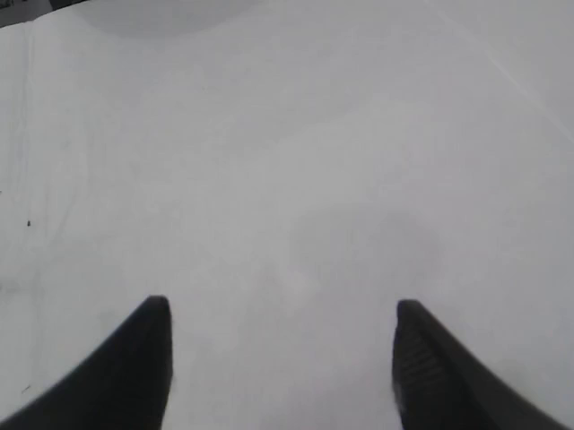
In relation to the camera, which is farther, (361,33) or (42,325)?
(361,33)

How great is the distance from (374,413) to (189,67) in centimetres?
34.0

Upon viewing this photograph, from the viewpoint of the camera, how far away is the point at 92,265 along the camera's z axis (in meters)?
0.290

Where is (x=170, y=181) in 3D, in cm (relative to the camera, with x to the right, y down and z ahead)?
(-8.6, -1.1, 33.2)

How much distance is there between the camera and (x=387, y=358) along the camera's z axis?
0.241 m

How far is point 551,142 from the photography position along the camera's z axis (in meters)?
0.333

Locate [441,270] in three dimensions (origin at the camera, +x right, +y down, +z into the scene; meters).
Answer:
(0.091, 0.044, 0.270)

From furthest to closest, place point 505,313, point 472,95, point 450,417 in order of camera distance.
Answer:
point 472,95
point 505,313
point 450,417

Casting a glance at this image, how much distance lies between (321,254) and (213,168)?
11.0 centimetres

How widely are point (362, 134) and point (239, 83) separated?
5.03 inches

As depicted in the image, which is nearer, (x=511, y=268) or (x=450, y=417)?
(x=450, y=417)

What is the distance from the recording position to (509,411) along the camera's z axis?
0.265 feet

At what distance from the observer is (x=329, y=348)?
0.242 meters

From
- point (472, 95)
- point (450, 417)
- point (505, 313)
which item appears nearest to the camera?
point (450, 417)

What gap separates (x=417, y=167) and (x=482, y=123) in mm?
73

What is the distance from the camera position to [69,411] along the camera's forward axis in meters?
0.077

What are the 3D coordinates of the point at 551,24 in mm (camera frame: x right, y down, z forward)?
(251, -164, 434)

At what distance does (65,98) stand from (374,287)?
0.329 metres

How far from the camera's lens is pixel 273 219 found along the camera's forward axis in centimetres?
30.2

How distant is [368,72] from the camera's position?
40.9cm

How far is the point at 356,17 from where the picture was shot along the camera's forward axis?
1.539 ft

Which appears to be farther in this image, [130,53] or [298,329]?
[130,53]

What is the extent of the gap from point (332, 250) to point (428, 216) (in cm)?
6.9
